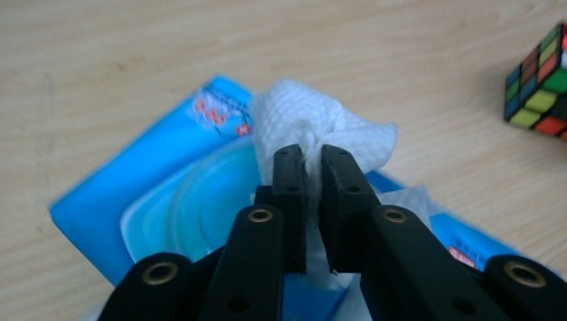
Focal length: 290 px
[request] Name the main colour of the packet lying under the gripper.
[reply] Bright blue
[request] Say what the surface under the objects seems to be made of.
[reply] It seems to be made of light wood or a wood-look material.
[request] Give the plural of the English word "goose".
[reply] Geese
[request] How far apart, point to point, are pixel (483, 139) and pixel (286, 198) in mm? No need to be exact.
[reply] 216mm.
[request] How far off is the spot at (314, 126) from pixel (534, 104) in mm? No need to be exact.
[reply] 200mm.
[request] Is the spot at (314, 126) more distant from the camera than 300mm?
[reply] No.
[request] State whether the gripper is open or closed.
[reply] The gripper is closed, or nearly so, with its jaws pinching white material.
